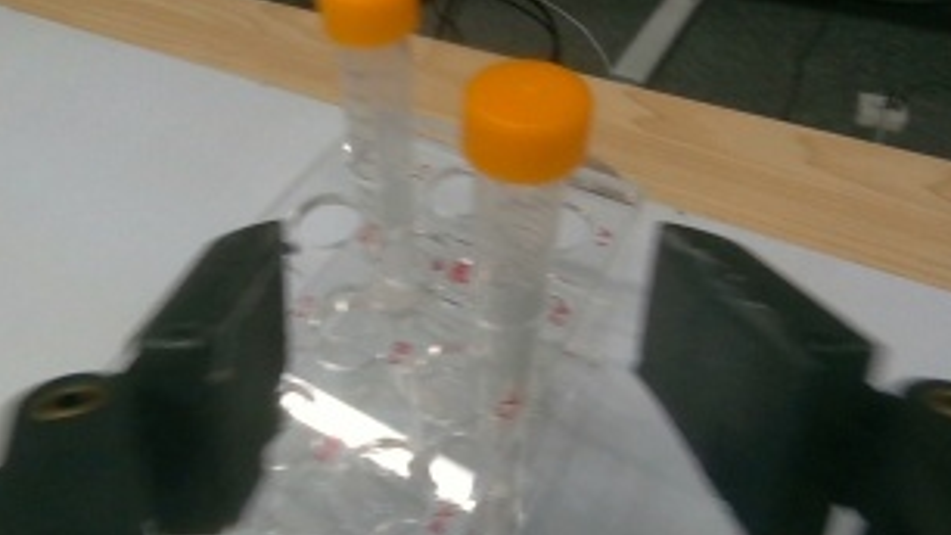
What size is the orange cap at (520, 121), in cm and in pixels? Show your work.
Actual size ≈ 1.9 cm
Opposite edges: (464, 121), (588, 121)
Apparent size = 588 − 464 = 124 px
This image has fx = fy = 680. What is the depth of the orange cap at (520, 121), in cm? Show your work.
Distance from the camera = focal length × actual size / apparent size = 680 × 1.9 / 124 = 10.4 cm
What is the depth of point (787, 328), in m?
0.072
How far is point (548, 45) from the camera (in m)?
1.466
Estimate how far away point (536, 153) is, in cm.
10.5
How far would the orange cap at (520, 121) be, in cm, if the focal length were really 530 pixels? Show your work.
Distance from the camera = focal length × actual size / apparent size = 530 × 1.9 / 124 = 8.1 cm
